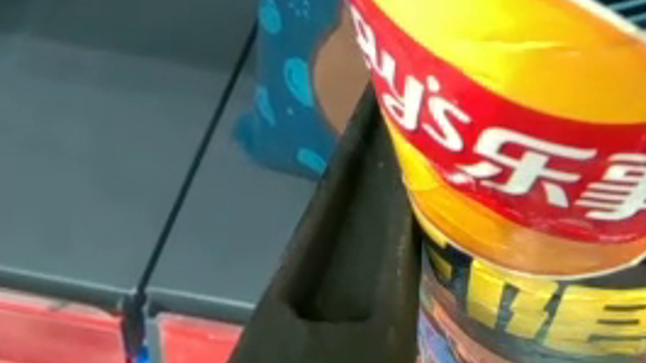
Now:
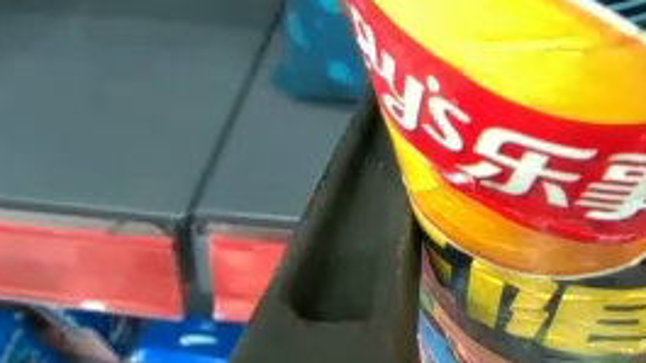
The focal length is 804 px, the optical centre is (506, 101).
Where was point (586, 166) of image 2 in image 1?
on the gripper
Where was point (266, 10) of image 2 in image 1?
[234, 48]
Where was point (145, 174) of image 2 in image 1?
[92, 241]
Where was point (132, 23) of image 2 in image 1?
[84, 54]
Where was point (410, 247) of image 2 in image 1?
on the gripper
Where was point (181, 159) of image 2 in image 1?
[132, 226]
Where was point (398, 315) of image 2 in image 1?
on the gripper
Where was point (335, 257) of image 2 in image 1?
on the gripper
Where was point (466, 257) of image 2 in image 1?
on the gripper
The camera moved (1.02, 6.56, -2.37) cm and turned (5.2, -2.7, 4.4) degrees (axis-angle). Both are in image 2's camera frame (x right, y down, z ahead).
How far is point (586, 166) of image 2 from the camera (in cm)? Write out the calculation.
In image 1: it moves with the camera, so can't triangulate
Depth ≈ 6.8 cm
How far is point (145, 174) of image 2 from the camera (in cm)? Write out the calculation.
In image 1: (92, 241)
Lens distortion: small
Without the rotation = (92, 241) rotated by (-5.2, 2.7, -4.4) degrees = (145, 344)
Disparity in y = 344 − 174 = 170 px
Pixels from centre = 344 − 101 = 243 px
Depth = (focal length × move down − pixels from centre × move ahead) / disparity = (804 × 6.56 − 243 × (-2.37)) / 170 = (5274.24 − (-575.91)) / 170 = 5850.15 / 170 = 34.4 cm
